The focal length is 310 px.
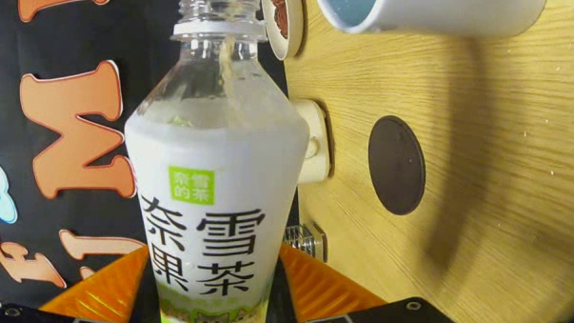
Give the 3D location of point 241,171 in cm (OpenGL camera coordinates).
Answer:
(-1.2, -0.3, -8.0)

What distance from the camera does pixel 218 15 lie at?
0.079 m

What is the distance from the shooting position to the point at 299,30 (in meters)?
0.438

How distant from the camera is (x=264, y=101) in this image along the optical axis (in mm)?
85

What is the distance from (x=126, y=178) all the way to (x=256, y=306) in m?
0.640

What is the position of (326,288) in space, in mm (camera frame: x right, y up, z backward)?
(18, -55, -109)

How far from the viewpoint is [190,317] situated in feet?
0.348

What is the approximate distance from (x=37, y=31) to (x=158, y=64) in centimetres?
34.9

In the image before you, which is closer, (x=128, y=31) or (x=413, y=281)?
(x=413, y=281)

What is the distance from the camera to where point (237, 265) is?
0.316 ft

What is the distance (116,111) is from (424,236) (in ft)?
2.074

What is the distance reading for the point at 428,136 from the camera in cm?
24.1

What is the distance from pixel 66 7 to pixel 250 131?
2.523 feet

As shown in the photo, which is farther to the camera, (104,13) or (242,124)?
(104,13)

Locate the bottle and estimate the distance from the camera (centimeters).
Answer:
(215, 198), 8.1 centimeters

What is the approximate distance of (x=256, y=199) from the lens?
8.7cm

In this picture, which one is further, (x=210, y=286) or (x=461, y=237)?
(x=461, y=237)

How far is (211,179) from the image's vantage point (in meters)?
0.078
